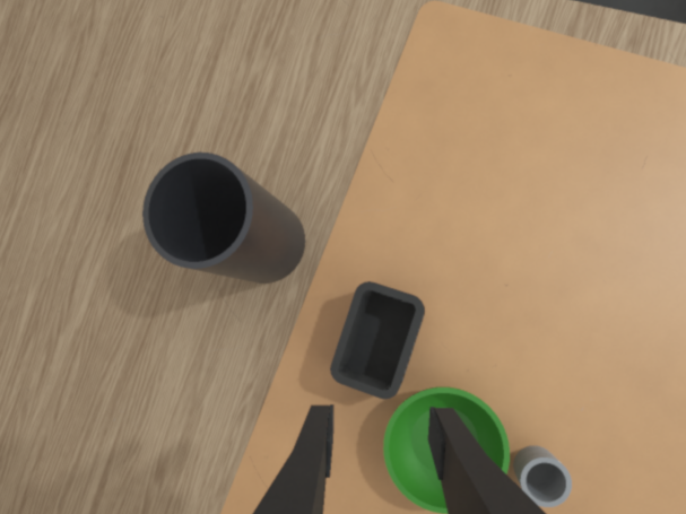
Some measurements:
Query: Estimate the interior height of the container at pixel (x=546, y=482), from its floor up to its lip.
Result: Approximately 4 centimetres.
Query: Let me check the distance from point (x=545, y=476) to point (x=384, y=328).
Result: Approximately 18 centimetres.
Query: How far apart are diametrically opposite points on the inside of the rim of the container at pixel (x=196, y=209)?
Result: Approximately 7 centimetres.
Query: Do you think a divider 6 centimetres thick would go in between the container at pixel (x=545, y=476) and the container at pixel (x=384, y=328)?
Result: Yes.
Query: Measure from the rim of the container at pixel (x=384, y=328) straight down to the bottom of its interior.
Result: Approximately 4 centimetres.
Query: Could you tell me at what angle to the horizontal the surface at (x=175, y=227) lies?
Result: Approximately 90°.
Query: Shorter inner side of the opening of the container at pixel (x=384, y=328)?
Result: Approximately 4 centimetres.
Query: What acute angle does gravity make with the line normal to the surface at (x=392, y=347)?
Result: Approximately 0°.
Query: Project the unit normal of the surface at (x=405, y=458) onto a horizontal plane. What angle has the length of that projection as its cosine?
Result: Approximately 41°.
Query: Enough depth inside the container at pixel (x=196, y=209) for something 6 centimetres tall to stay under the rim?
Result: Yes.
